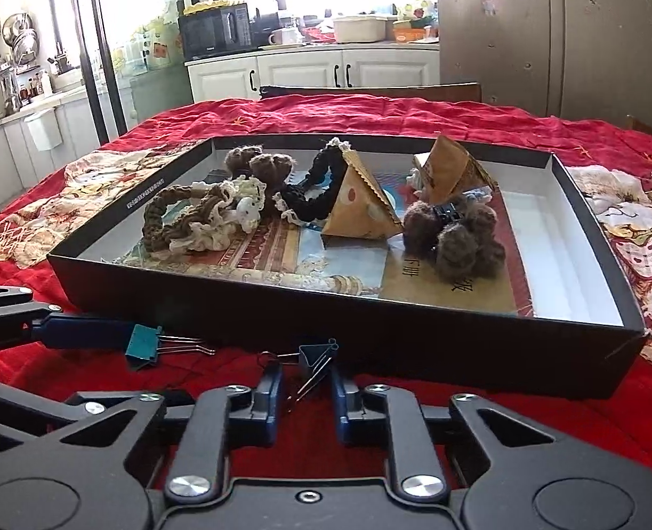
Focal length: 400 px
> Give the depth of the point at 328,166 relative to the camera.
29.6 cm
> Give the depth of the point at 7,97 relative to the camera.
265.5 cm
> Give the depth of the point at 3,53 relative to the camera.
240.9 cm
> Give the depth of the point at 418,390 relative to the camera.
15.8 cm
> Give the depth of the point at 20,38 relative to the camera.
240.2 cm
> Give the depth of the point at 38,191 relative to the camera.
41.7 cm
